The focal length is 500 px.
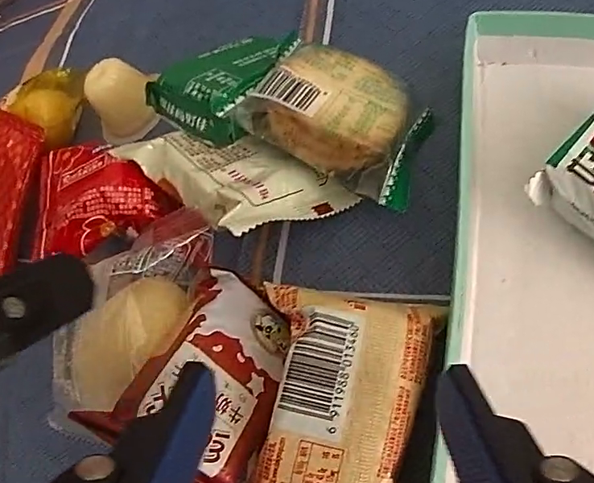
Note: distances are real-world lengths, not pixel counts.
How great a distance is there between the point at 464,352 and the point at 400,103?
9.6 centimetres

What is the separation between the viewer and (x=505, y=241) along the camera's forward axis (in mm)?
172

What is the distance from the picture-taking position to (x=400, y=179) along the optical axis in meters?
0.18

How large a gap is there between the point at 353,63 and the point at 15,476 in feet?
0.85

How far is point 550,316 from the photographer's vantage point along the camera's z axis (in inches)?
6.18

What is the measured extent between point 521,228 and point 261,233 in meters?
0.11

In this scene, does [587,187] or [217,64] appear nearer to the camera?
[587,187]

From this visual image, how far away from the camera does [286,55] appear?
19.7cm

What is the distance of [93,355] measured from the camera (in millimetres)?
163

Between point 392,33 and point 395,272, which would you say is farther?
point 392,33

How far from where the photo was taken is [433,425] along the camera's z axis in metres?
0.16

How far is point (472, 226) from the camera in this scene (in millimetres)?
176

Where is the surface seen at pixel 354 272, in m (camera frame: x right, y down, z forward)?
(0.022, 0.012, 0.190)

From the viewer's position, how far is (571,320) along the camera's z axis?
6.05 inches

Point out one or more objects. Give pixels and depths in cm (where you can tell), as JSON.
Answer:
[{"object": "tan barcode packet", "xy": [353, 431], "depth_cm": 13.2}, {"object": "red-and-white packet", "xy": [216, 366]}, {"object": "clear-wrapped pale bun", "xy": [125, 331]}, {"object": "green packet", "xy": [219, 84], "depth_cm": 18.3}, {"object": "green-rimmed white tray", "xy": [459, 174]}]

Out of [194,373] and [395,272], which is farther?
[395,272]

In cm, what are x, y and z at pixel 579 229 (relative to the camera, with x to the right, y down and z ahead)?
(10.5, -0.5, 16.3)

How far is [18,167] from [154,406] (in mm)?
169
